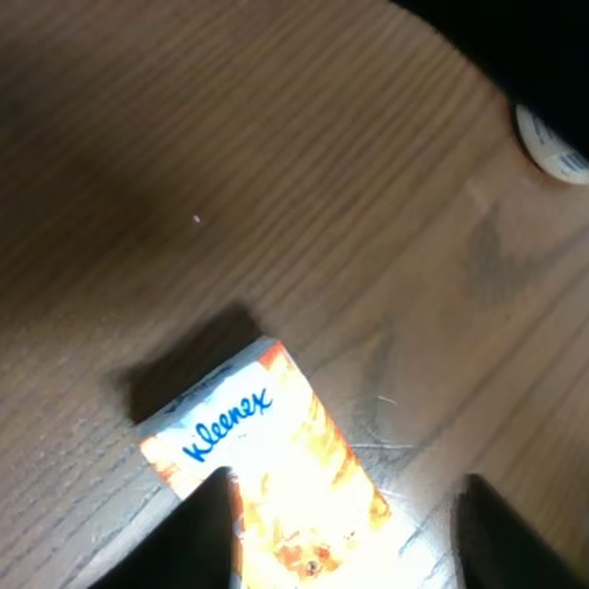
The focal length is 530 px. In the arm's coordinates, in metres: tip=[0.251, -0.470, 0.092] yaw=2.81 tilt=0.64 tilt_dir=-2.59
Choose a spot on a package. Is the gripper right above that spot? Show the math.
Package: at (247, 424)
Where the gripper would land: (248, 410)
Offset right in the picture: about -0.001 m
Offset up in the picture: about -0.004 m
Picture right, in the arm's axes = (cos(yaw), sin(yaw)) = (cos(2.81), sin(2.81)) = (-0.946, 0.326)
Picture up, in the arm's axes = (-sin(yaw), cos(yaw)) = (-0.326, -0.946)
Move = offset right * picture right + offset up * picture up = -0.001 * (-0.946, 0.326) + (-0.004) * (-0.326, -0.946) = (0.002, 0.003) m
New position = tip + move = (0.251, -0.470) + (0.002, 0.003) = (0.253, -0.467) m
Distance to move = sqrt(0.002^2 + 0.003^2) = 0.004 m
Lined up (within 0.02 m)? 0.004 < 0.02, so yes
